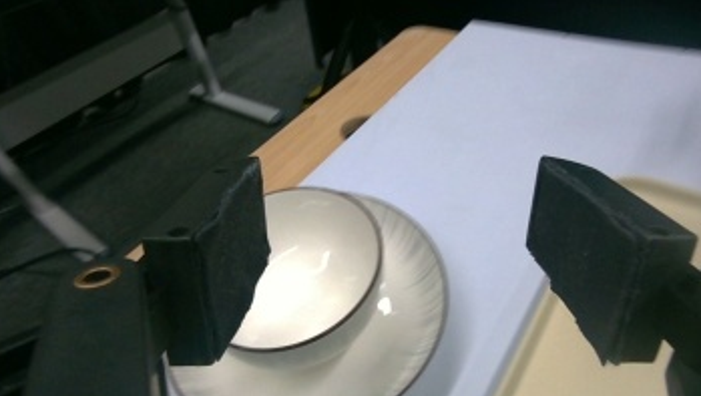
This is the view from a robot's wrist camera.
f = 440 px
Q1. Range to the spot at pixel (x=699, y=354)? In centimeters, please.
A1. 6.1 cm.

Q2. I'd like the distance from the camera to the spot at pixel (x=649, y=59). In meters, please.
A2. 0.466 m.

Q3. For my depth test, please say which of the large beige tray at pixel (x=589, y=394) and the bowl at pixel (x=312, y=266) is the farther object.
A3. The bowl.

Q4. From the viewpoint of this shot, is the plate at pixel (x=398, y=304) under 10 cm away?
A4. No.

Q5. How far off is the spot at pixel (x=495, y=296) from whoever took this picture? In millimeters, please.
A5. 292 mm.

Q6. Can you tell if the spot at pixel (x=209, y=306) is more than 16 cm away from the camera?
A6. No.

